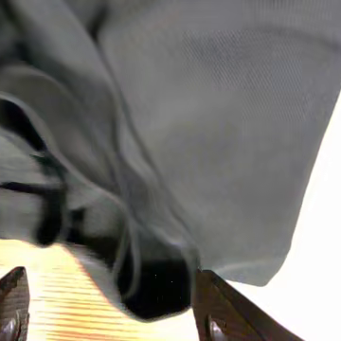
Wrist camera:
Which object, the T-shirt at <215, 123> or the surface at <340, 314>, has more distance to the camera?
The surface at <340, 314>

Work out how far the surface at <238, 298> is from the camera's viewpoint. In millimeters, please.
75 millimeters

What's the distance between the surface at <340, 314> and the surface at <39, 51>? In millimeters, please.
250 millimeters

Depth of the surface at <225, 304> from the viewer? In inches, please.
2.9 inches

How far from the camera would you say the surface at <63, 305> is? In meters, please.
0.224 meters

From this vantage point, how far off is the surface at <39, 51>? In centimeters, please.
10.8 centimeters

